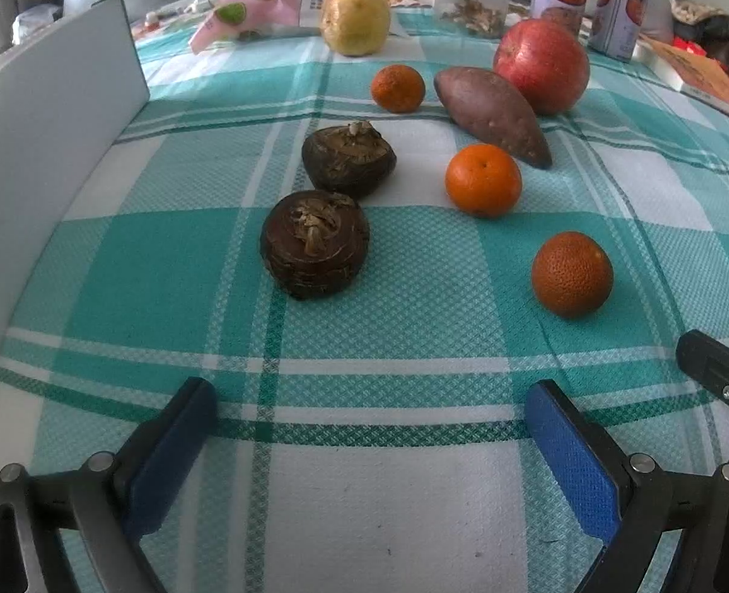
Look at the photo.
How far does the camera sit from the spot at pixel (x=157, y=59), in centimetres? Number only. 29.9
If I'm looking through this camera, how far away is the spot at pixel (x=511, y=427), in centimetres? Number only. 10.5
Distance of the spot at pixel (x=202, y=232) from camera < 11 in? Yes.
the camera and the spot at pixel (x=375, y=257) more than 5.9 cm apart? Yes.
